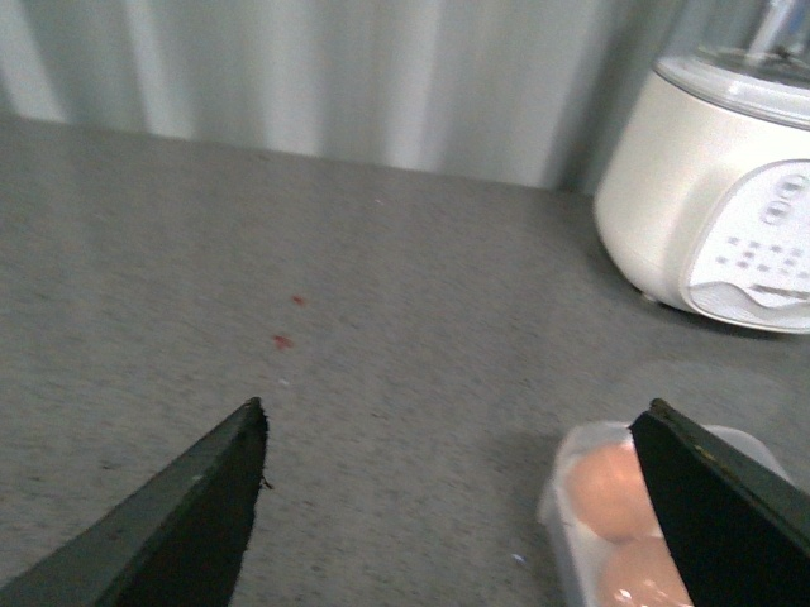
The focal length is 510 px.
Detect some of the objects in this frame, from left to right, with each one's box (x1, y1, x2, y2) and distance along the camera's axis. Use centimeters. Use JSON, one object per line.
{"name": "white curtain", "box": [0, 0, 681, 191], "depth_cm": 55.7}
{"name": "clear plastic container", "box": [538, 421, 790, 607], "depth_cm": 20.2}
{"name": "white rice cooker", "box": [595, 0, 810, 333], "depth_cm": 35.5}

